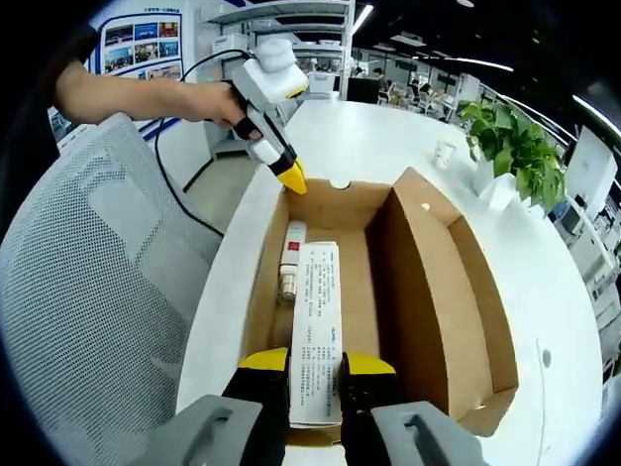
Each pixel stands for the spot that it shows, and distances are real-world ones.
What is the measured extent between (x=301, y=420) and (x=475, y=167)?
963mm

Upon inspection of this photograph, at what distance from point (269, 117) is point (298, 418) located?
304 mm

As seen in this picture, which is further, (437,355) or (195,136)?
(195,136)

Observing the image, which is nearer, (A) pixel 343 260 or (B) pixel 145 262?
(B) pixel 145 262

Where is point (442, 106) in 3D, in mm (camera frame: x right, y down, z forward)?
(3285, -3354, 3874)

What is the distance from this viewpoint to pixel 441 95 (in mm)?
3781

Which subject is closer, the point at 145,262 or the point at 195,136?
the point at 145,262

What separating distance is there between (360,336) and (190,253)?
10.60 inches

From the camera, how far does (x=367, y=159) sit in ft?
1.767

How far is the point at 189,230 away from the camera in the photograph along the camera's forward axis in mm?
290

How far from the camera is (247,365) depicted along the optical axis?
0.267ft

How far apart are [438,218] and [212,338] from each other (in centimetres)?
38.2

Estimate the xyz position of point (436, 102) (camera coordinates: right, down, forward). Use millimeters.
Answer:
(3134, -3452, 3901)

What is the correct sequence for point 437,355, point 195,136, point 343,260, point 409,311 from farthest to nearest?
point 195,136 > point 343,260 > point 409,311 > point 437,355

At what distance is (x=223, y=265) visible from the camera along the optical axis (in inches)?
11.28

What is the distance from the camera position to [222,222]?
1562 millimetres

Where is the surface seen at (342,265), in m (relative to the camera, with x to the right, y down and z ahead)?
(0.044, 0.044, 0.284)

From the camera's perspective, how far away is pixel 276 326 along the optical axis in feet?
0.726

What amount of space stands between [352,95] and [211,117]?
8.502 ft

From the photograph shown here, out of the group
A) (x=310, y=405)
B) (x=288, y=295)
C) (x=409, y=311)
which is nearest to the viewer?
(x=310, y=405)

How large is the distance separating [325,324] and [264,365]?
0.135 feet

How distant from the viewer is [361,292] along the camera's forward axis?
0.254 metres

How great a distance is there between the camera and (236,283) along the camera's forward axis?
26.6 cm
